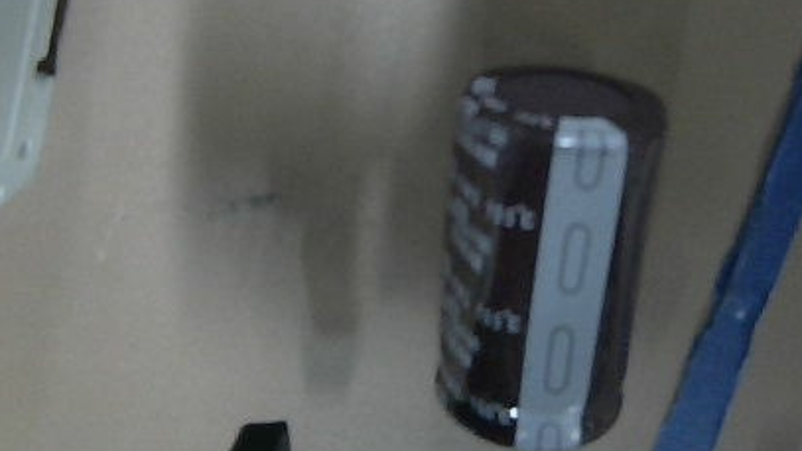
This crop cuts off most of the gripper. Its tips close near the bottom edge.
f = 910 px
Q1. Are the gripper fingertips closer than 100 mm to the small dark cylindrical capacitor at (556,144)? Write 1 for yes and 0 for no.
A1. 1

